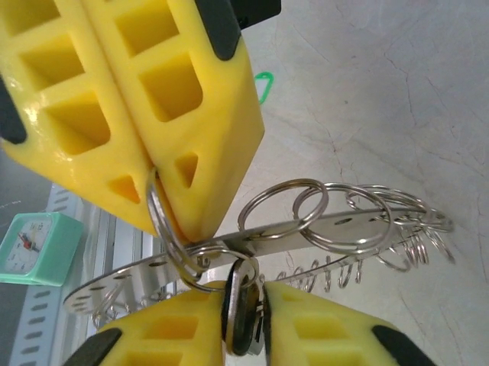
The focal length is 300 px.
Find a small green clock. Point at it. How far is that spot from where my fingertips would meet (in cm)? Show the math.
Where the fingertips would meet: pixel (245, 297), depth: about 9.3 cm
Small green clock: pixel (38, 248), depth: about 26.0 cm
Ahead = object depth - fingertip depth = 26.0 - 9.3 = 16.7 cm
Right of the fingertips: about -17.9 cm
Down from the fingertips: about 2.1 cm
Distance = sqrt(ahead^2 + right^2 + down^2) = sqrt(16.7^2 + (-17.9)^2 + 2.1^2) = 24.6 cm
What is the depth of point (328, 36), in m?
0.33
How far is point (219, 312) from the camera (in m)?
0.07
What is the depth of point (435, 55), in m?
0.27
